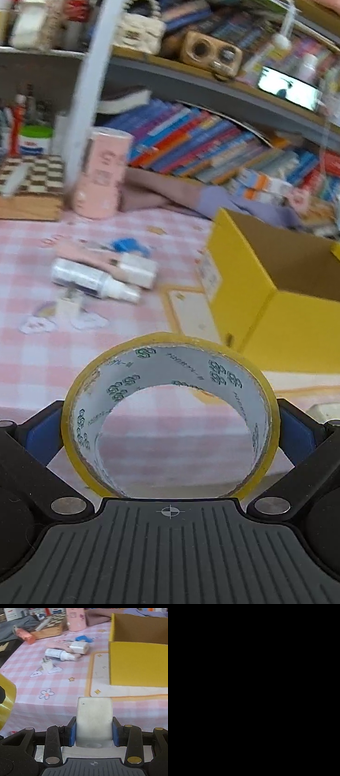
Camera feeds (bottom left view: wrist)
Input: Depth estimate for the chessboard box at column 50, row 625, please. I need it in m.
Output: I'd estimate 0.574 m.
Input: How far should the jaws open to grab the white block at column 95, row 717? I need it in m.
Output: The white block at column 95, row 717: about 0.033 m.
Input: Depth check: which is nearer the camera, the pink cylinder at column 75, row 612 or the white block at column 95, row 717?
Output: the white block
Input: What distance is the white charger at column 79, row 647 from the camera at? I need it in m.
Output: The camera is 0.422 m from the white charger at column 79, row 647.
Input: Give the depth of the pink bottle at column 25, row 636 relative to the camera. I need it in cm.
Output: 54.7 cm.
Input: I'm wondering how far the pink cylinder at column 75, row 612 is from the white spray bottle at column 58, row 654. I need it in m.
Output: Around 0.255 m.
